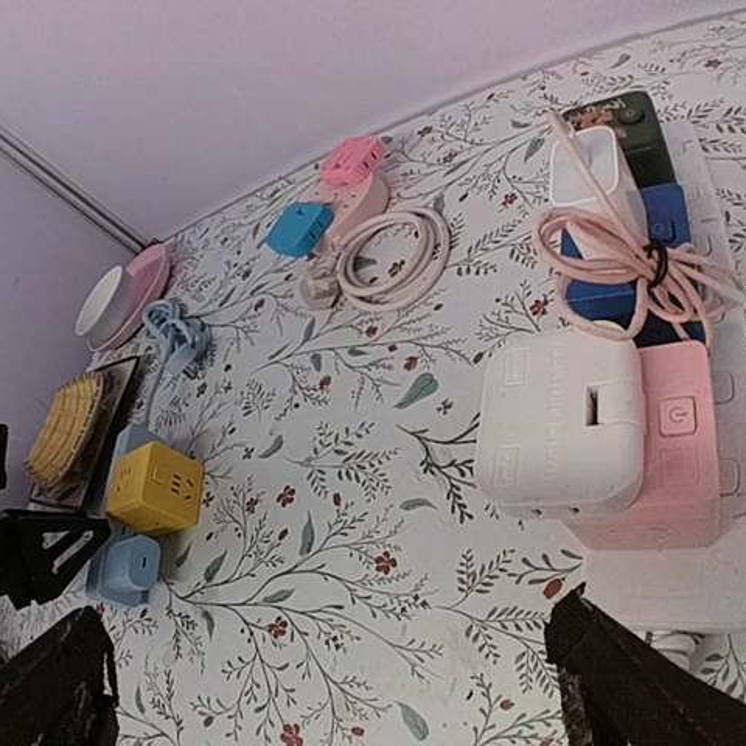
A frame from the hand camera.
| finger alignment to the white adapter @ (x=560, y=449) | 2.8 inches right / 0.0 inches up |
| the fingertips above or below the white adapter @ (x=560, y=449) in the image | below |
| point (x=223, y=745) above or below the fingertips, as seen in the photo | below |
